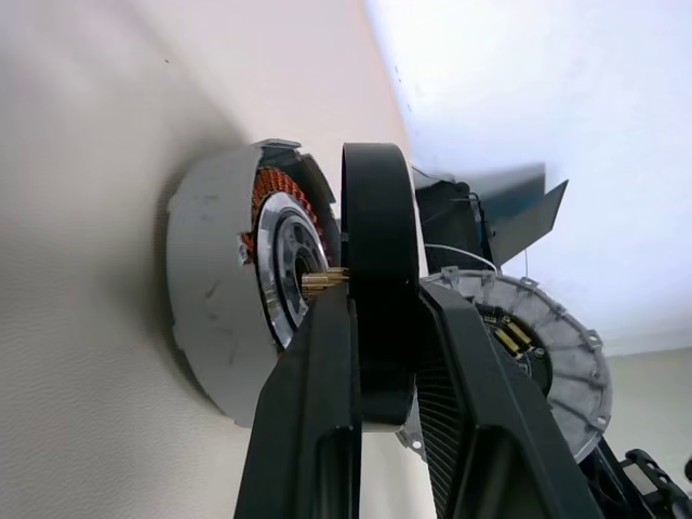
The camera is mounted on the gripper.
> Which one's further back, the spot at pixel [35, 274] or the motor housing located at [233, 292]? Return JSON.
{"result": "motor housing located at [233, 292]"}
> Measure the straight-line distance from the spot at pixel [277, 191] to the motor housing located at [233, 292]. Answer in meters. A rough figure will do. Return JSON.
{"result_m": 0.06}
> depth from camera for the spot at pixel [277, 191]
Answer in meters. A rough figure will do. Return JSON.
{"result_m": 0.17}
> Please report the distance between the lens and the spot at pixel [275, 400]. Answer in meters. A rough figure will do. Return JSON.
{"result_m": 0.06}
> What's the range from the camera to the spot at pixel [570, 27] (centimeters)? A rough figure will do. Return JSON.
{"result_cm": 74}
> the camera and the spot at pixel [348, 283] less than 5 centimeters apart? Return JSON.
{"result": false}
